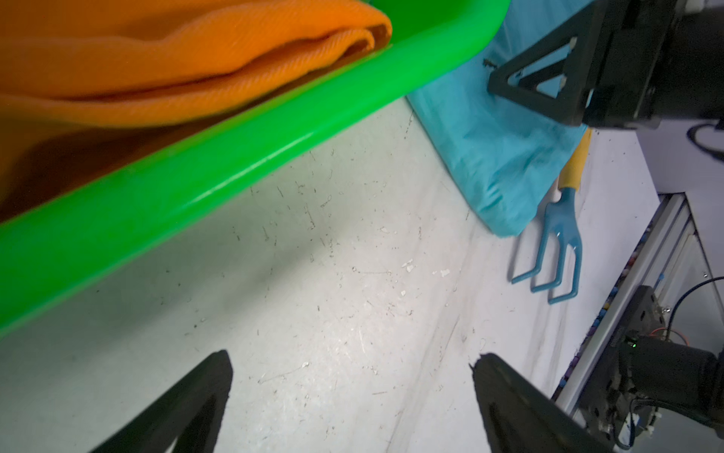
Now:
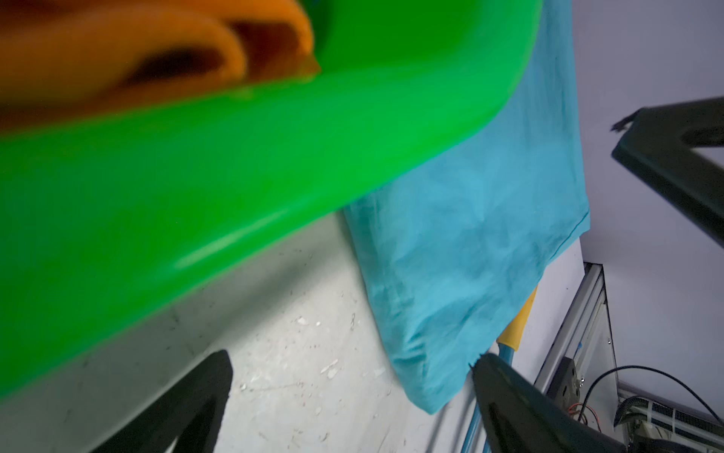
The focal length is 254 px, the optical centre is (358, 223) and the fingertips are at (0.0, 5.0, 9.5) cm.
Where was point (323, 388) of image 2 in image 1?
[405, 278]
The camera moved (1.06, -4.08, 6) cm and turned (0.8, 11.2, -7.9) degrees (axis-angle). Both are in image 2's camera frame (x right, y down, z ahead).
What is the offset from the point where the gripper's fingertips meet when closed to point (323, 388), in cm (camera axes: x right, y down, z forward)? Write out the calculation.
Same point in image 1: (405, 278)
Lens distortion: small
With the camera's turn undone = (405, 278) rotated by (-0.8, -11.2, 7.9) degrees = (347, 283)
Disparity in y = 283 − 388 = -105 px
Pixels from centre = 283 − 223 = 60 px
Depth = (focal length × move down − pixels from centre × move ahead) ÷ disparity = (254 × (-4.08) − 60 × 6) ÷ (-105) = (-1036.32 − 360) ÷ (-105) = -1396.32 ÷ (-105) = 13.3 cm
Right of the camera ≈ -1.8 cm
Down from the camera ≈ 8.1 cm
Offset = (right, down, depth) − fingertips = (-1.8, 8.1, 13.3) − (0.0, 5.0, 9.5) = (-1.8, 3.1, 3.8) cm
Would the fingertips close on that exact spot? no
